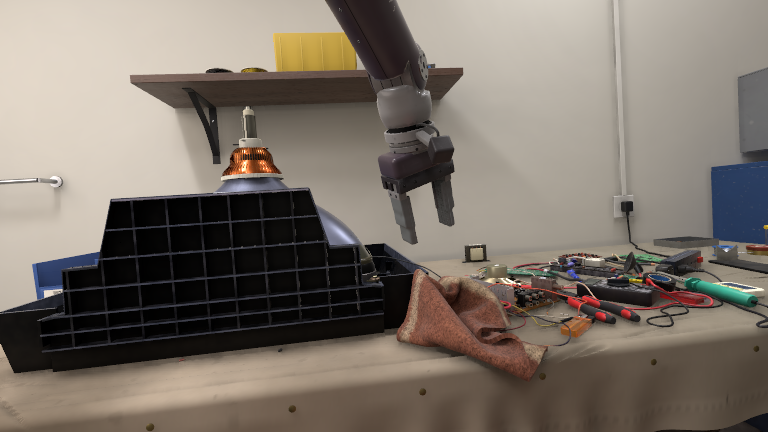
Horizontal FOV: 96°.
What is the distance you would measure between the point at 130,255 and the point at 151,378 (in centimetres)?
17.5

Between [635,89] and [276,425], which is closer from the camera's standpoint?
[276,425]

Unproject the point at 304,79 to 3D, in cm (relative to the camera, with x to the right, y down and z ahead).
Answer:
(-22.0, -37.7, 96.8)

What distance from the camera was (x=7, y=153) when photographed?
1.098 m

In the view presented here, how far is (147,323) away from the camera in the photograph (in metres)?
0.502

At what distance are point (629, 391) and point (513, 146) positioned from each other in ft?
3.164

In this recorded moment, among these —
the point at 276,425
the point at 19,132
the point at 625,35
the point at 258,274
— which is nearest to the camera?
the point at 276,425

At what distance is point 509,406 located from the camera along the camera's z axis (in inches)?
17.99

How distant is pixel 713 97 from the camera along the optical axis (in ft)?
4.522

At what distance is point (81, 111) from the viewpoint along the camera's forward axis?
1.119 m

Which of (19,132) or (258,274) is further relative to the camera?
(19,132)

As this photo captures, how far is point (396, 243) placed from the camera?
49.12 inches

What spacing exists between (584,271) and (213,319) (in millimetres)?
833

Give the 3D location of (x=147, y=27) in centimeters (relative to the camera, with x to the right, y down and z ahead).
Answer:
(-76.6, -61.1, 113.5)

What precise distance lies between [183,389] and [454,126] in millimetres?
1109

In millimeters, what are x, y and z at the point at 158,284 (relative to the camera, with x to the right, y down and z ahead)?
(-331, 101, 515)

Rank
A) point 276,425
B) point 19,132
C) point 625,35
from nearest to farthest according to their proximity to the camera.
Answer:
point 276,425 < point 19,132 < point 625,35

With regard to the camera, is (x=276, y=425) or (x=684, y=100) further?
(x=684, y=100)

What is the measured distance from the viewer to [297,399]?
0.422 meters

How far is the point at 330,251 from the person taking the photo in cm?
55.0

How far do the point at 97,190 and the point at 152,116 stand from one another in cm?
29.6

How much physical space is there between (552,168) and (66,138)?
1.653m

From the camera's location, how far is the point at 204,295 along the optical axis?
20.66 inches
